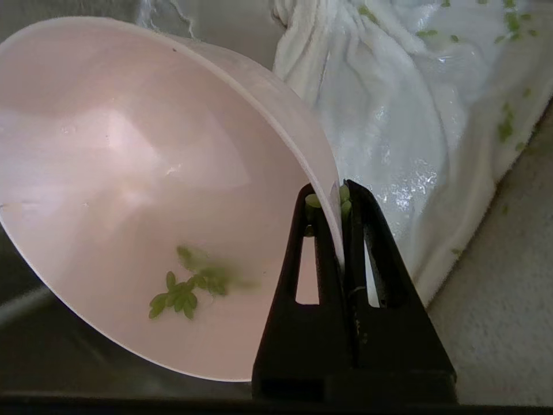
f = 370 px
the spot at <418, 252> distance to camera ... 353 millimetres
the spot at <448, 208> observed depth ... 334 millimetres
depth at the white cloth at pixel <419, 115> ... 327 millimetres
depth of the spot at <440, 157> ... 329 millimetres
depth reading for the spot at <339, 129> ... 345 millimetres
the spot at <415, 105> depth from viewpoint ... 326 millimetres
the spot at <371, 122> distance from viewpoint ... 338 millimetres
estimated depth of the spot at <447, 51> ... 310 millimetres
